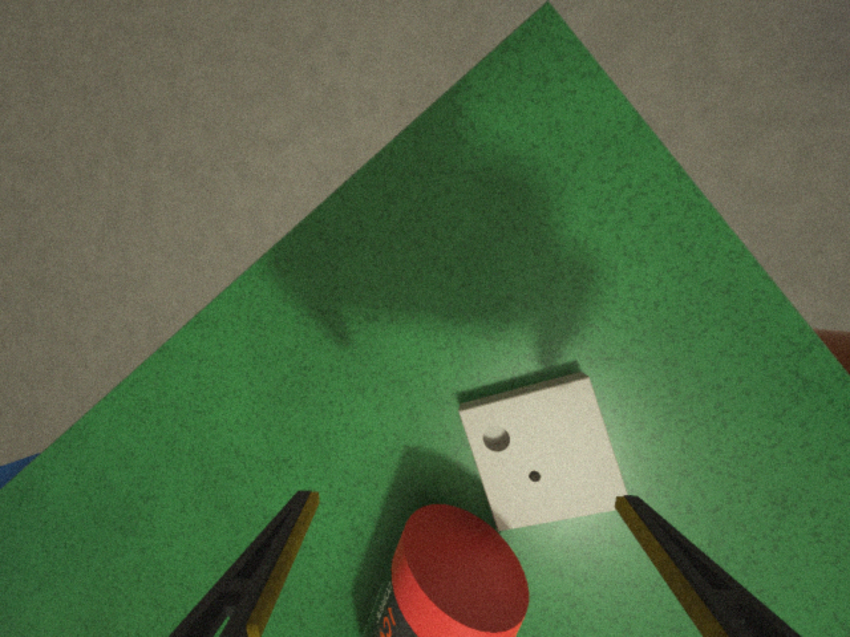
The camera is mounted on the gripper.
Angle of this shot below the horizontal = 79 deg
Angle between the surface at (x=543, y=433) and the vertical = 90 deg
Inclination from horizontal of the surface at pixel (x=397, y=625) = 40 deg
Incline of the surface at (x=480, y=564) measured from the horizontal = 90 deg
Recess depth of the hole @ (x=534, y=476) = 0.6cm
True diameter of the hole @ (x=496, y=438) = 1.3cm
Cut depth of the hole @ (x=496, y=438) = 0.7cm
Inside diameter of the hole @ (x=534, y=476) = 0.5cm
